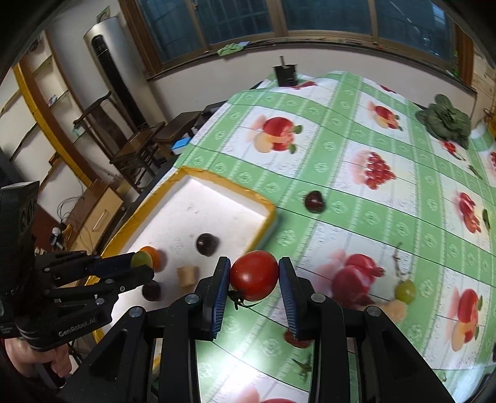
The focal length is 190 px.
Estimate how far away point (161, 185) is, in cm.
28.4
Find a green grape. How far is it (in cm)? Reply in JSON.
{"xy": [405, 290], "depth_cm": 14.3}
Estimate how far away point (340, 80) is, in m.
0.365
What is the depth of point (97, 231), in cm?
125.2
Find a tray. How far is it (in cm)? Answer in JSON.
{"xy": [267, 207], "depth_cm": 22.2}
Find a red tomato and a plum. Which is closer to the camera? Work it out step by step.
Red tomato: pixel (254, 280), depth: about 10.7 cm
Plum: pixel (315, 201), depth: about 23.4 cm
Depths: 10.7 < 23.4
Closer to the camera: red tomato
